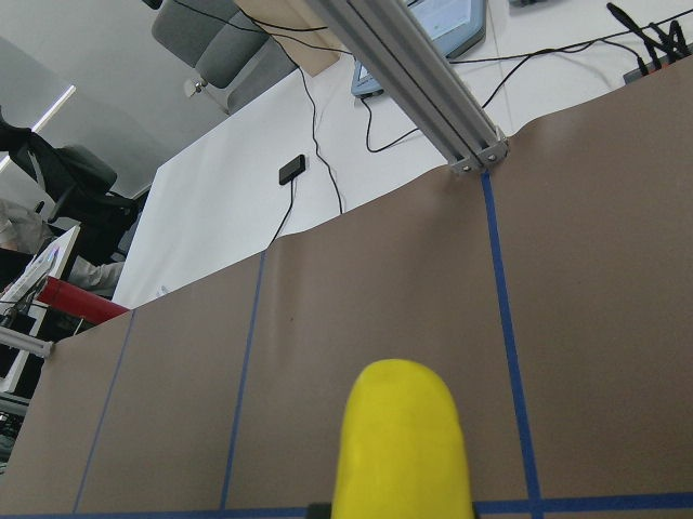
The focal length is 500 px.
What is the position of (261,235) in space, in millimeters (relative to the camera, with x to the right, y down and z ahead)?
(-184, -49, 1081)

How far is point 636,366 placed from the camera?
1.317ft

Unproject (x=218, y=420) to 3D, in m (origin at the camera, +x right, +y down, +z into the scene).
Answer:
(-0.184, 0.234, 0.717)

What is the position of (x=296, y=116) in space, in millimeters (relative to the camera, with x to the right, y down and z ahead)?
(-124, -347, 1224)

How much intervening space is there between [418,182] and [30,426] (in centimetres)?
108.4

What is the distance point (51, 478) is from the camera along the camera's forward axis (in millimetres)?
975

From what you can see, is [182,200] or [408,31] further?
[182,200]

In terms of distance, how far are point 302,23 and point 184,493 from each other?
998mm

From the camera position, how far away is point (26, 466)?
107.5 cm

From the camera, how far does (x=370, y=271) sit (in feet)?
2.129

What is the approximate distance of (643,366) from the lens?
1.306 feet

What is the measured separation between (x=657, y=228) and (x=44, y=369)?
1.356 m

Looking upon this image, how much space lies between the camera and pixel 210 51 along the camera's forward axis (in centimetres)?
235.7

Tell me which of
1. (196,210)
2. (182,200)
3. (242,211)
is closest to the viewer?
(242,211)

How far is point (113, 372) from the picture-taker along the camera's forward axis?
3.296ft

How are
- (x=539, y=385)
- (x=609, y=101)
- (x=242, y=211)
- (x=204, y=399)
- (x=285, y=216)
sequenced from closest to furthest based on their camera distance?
1. (x=539, y=385)
2. (x=609, y=101)
3. (x=204, y=399)
4. (x=285, y=216)
5. (x=242, y=211)

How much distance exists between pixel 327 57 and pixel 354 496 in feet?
4.018

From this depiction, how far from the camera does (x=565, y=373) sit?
0.434 m

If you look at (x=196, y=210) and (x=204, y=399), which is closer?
(x=204, y=399)

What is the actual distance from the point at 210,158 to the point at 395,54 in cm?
107.4

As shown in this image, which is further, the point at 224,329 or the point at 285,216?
the point at 285,216

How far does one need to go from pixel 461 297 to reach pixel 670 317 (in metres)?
0.195

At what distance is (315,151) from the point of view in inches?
42.92
